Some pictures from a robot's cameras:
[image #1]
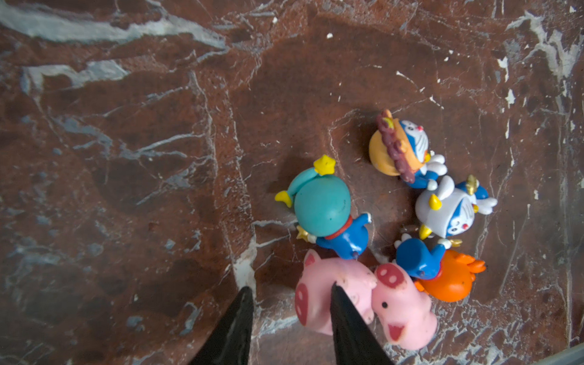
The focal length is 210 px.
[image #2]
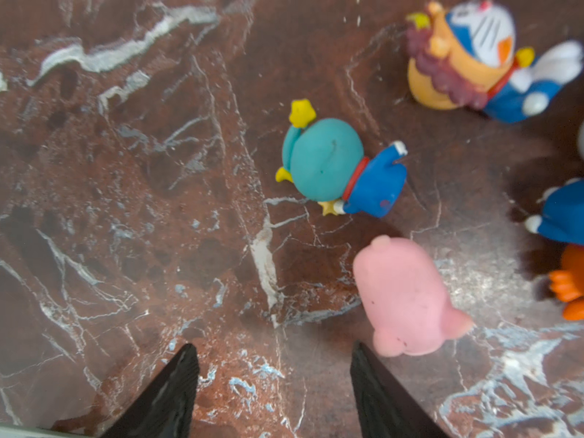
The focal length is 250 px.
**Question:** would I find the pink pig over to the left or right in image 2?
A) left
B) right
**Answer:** B)

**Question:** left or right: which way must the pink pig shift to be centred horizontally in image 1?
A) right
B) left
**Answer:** B)

